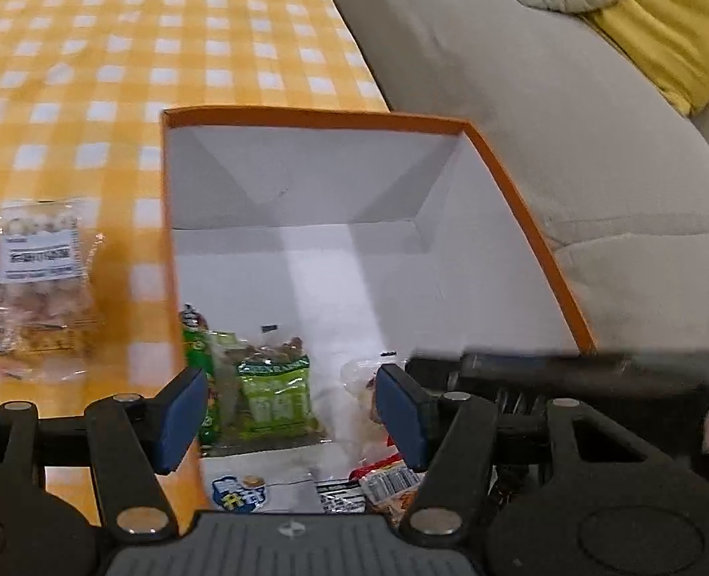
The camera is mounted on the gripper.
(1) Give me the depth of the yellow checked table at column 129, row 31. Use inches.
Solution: 18.6 in
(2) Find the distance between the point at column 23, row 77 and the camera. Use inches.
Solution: 15.3 in
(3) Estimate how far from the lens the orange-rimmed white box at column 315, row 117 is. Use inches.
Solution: 11.6 in
